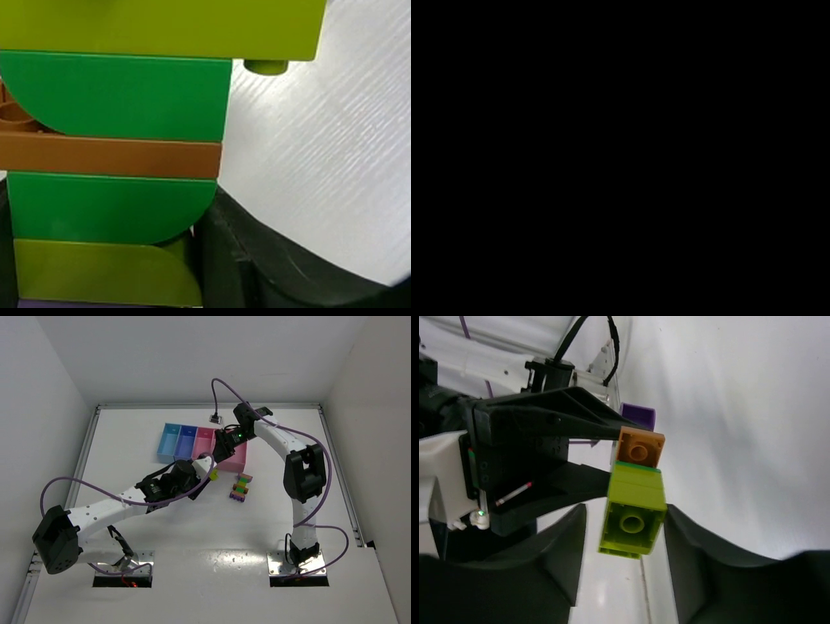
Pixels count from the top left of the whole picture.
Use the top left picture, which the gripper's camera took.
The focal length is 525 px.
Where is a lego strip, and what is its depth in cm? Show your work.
Position in the image: (115, 71)
Endpoints: (9, 92), (227, 100)
Size in pixels = √((227 − 9)² + (100 − 92)²) = 218 px
Actual size ≈ 4.6 cm
Distance = focal length × actual size ÷ size in pixels = 525 × 4.6 ÷ 218 = 11.1 cm
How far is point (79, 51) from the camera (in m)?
0.105
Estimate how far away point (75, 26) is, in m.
0.103
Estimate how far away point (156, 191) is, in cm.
11.9
